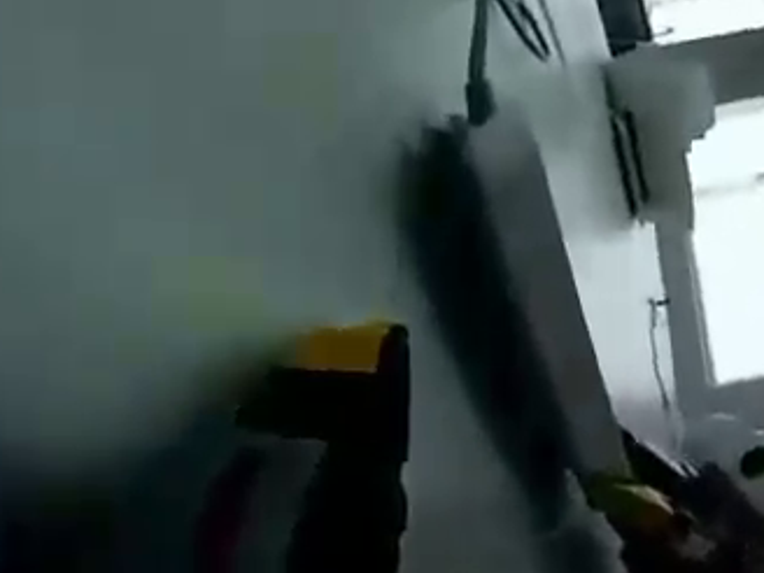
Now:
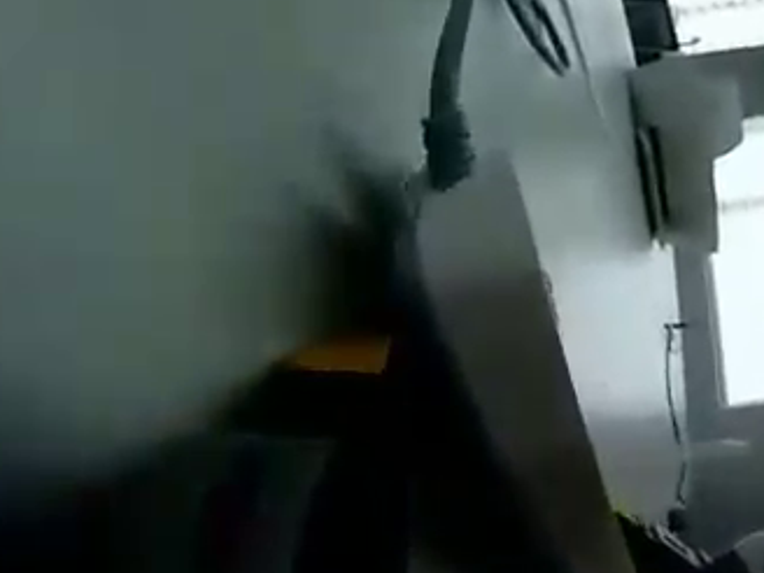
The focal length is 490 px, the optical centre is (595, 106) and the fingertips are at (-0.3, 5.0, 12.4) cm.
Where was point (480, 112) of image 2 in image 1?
[490, 93]
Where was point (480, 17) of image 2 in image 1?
[490, 23]
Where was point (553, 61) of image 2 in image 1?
[539, 54]
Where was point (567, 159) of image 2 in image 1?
[551, 144]
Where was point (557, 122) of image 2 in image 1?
[542, 109]
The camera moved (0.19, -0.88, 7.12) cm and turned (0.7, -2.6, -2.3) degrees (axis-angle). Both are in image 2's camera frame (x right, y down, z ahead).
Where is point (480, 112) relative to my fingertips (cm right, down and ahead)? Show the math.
Match in image 1: (490, 93)
Lens distortion: small
Corrected for the turn = (490, 93) rotated by (-0.7, 2.6, 2.3) degrees = (514, 95)
Parallax in x = 514 - 480 = 34 px
Pixels from centre = 514 - 595 = -81 px
Depth = (focal length × move right - pixels from centre × move ahead) / parallax = (490 × 0.19 - (-81) × 7.12) / 34 = (93.1 - (-576.72)) / 34 = 669.82 / 34 = 19.7 cm
Right of the camera = (x - centre x) × depth / focal length = (480 - 595) × 19.7 / 490 = -4.6 cm
Down from the camera = (y - centre y) × depth / focal length = (112 - 106) × 19.7 / 490 = 0.2 cm
From the fingertips = (right, down, depth) - fingertips = (-4.6, 0.2, 19.7) - (-0.3, 5.0, 12.4) = (-4.3, -4.8, 7.3) cm
Between the fingers? no
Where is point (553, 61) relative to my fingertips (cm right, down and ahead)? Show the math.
Match in image 1: (539, 54)
Lens distortion: small
Corrected for the turn = (539, 54) rotated by (-0.7, 2.6, 2.3) degrees = (563, 58)
Parallax in x = 563 - 553 = 10 px
Pixels from centre = 563 - 595 = -32 px
Depth = (focal length × move right - pixels from centre × move ahead) / parallax = (490 × 0.19 - (-32) × 7.12) / 10 = (93.1 - (-227.84)) / 10 = 320.94 / 10 = 32.1 cm
Right of the camera = (x - centre x) × depth / focal length = (553 - 595) × 32.1 / 490 = -2.8 cm
Down from the camera = (y - centre y) × depth / focal length = (61 - 106) × 32.1 / 490 = -2.9 cm
From the fingertips = (right, down, depth) - fingertips = (-2.8, -2.9, 32.1) - (-0.3, 5.0, 12.4) = (-2.5, -7.9, 19.7) cm
Between the fingers? no
